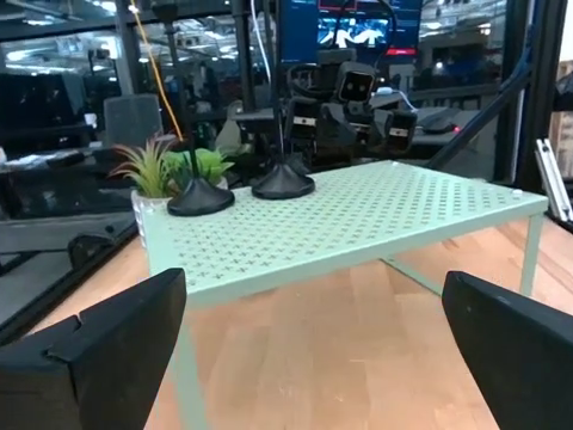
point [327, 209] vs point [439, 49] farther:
Point [439, 49].
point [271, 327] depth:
0.41 m.
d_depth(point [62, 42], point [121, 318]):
3.36 m.
